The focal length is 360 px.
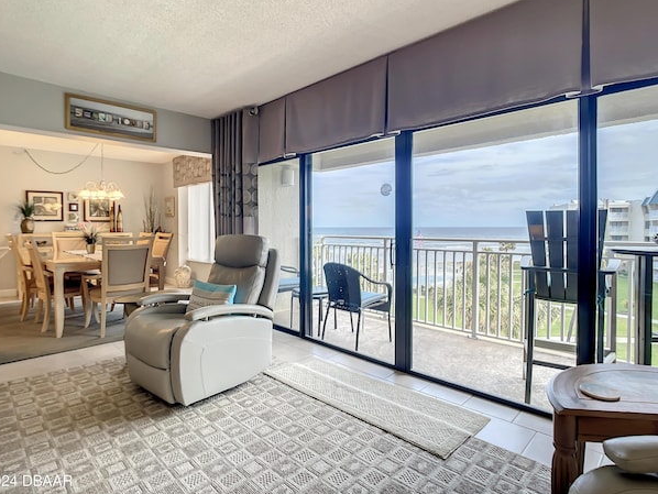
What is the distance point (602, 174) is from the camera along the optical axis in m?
2.07

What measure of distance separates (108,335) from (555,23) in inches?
182

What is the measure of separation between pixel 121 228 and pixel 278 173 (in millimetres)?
4155

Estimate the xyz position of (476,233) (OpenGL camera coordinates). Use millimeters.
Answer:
(1553, 141, -3833)

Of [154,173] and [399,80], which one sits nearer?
[399,80]

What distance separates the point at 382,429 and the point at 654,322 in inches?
80.7

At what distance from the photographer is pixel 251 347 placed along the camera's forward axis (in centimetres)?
262

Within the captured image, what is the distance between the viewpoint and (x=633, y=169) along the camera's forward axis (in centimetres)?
210

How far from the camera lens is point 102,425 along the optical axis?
6.86 feet

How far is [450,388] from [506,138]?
7.67ft

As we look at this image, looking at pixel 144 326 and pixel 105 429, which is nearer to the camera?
pixel 105 429

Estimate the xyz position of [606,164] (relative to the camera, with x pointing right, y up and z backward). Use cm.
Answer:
(158, 47, -207)

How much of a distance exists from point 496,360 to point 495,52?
2448 mm

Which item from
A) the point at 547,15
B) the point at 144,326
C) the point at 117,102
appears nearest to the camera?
the point at 547,15

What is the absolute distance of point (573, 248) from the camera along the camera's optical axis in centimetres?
220

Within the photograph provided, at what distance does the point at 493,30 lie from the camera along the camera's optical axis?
2238 millimetres

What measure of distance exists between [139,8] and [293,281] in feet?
9.06

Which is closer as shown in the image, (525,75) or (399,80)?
(525,75)

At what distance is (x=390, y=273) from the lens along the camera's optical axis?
4.49 m

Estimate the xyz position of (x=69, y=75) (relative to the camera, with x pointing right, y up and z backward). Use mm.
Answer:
(-2325, 1541, -3201)

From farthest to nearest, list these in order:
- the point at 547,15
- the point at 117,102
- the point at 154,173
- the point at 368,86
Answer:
the point at 154,173 → the point at 117,102 → the point at 368,86 → the point at 547,15

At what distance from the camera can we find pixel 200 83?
11.1 ft

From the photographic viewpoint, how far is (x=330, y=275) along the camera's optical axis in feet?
11.8
